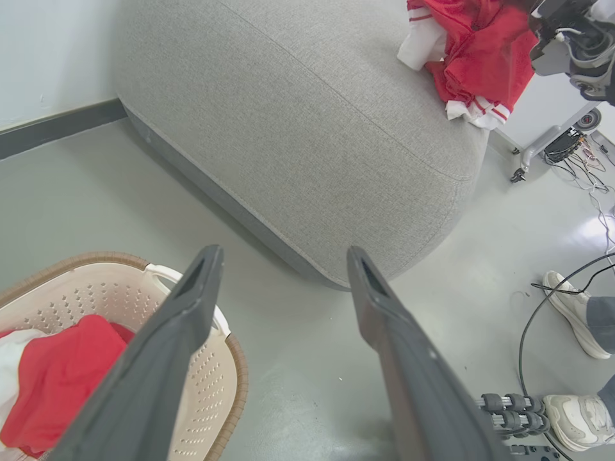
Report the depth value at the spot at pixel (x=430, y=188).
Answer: 37.7 cm
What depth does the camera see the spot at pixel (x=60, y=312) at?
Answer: 29.6 cm
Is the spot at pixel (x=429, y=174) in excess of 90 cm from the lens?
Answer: no
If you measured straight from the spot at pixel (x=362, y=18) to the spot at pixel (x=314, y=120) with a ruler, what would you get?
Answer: 21.2 cm
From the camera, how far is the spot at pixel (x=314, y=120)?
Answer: 37.1 cm
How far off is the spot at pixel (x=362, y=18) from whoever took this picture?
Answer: 46.1 cm
